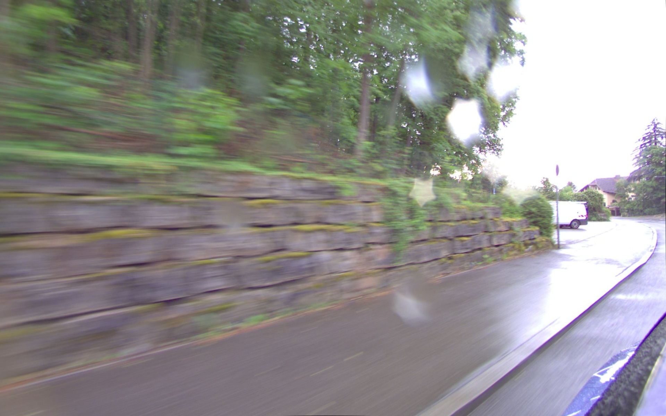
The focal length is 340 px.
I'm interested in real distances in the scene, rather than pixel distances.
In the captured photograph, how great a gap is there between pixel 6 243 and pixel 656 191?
10734 cm

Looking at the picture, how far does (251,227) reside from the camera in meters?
4.36

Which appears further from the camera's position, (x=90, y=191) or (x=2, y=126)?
(x=2, y=126)

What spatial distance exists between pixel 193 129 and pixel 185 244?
1.49 meters

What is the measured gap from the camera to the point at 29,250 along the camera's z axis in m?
2.90

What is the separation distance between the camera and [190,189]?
4002mm

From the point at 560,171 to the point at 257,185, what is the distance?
11.4 m

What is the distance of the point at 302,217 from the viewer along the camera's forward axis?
4.90 meters

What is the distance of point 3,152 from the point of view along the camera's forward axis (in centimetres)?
301

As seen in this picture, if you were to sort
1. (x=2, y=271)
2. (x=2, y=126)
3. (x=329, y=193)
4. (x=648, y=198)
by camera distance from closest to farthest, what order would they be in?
(x=2, y=271)
(x=2, y=126)
(x=329, y=193)
(x=648, y=198)

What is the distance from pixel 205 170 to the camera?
4147 millimetres

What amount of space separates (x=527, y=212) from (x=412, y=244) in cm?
725

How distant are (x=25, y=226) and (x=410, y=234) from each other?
215 inches

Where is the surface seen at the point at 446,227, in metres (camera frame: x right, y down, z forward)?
(2.58, 0.50, 7.51)

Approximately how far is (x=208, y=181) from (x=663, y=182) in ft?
341

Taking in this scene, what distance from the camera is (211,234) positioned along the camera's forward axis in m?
4.02

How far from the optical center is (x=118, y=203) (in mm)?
3450

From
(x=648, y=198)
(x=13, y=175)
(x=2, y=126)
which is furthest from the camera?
(x=648, y=198)

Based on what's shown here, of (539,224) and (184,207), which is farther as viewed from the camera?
(539,224)

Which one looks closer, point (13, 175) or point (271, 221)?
point (13, 175)

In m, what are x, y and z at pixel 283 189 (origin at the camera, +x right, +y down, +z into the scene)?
(-0.63, -0.20, 4.86)

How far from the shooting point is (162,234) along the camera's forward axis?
367 cm

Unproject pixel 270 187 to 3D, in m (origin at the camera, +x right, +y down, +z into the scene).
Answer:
(-0.81, -0.22, 4.73)
